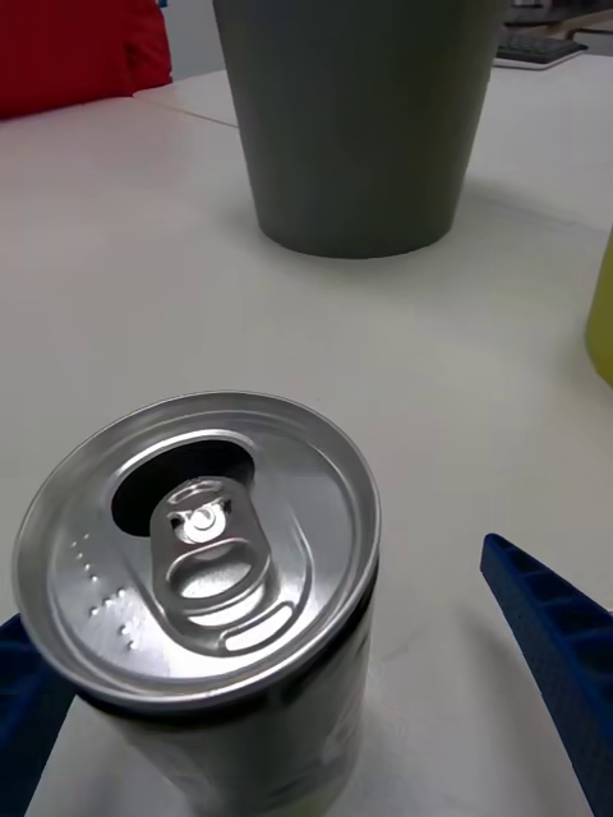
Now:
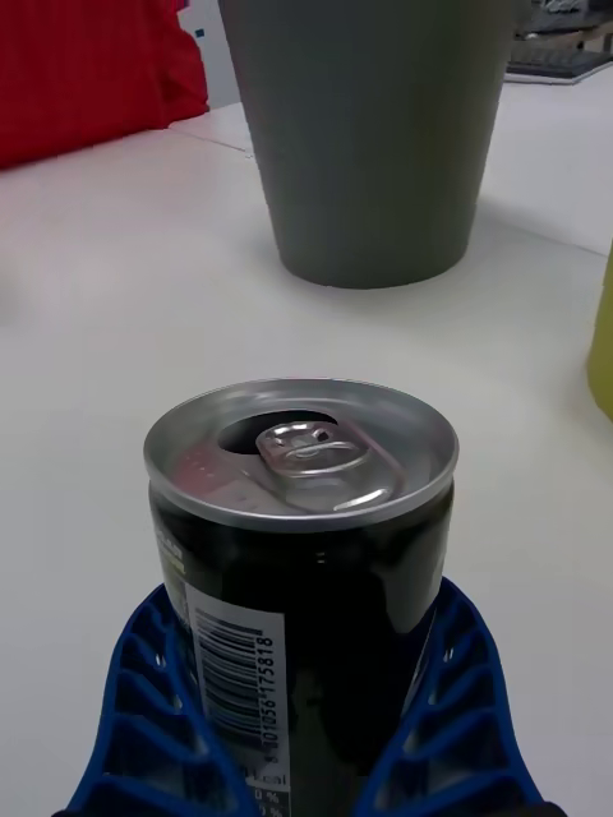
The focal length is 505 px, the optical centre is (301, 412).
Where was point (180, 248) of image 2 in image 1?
[149, 216]
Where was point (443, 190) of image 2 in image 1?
[435, 154]
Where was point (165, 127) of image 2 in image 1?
[130, 95]
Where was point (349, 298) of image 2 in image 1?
[333, 268]
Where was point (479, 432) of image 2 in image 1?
[480, 404]
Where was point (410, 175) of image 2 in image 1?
[402, 135]
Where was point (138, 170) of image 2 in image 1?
[100, 138]
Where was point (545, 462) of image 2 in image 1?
[552, 435]
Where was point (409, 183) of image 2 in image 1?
[400, 143]
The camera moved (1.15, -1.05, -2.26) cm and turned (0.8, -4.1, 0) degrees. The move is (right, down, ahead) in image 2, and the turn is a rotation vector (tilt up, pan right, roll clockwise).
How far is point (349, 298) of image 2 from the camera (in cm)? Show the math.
Match in image 1: (333, 268)
Lens distortion: small
Corrected for the turn = (333, 268) rotated by (-0.8, 4.1, 0) degrees = (369, 275)
Disparity in y = 275 − 298 = -23 px
Pixels from centre = 275 − 412 = -137 px
Depth = (focal length × move down − pixels from centre × move ahead) ÷ disparity = (505 × (-1.05) − (-137) × (-2.26)) ÷ (-23) = (-530.25 − 309.62) ÷ (-23) = -839.87 ÷ (-23) = 36.5 cm
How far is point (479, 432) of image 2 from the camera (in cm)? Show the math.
Match in image 1: (480, 404)
Lens distortion: small
Corrected for the turn = (480, 404) rotated by (-0.8, 4.1, 0) degrees = (522, 411)
Disparity in x = 522 − 479 = 43 px
Pixels from centre = 522 − 301 = 221 px
Depth = (focal length × move right − pixels from centre × move ahead) ÷ disparity = (505 × 1.15 − 221 × (-2.26)) ÷ 43 = (580.75 − (-499.46)) ÷ 43 = 1080.21 ÷ 43 = 25.1 cm
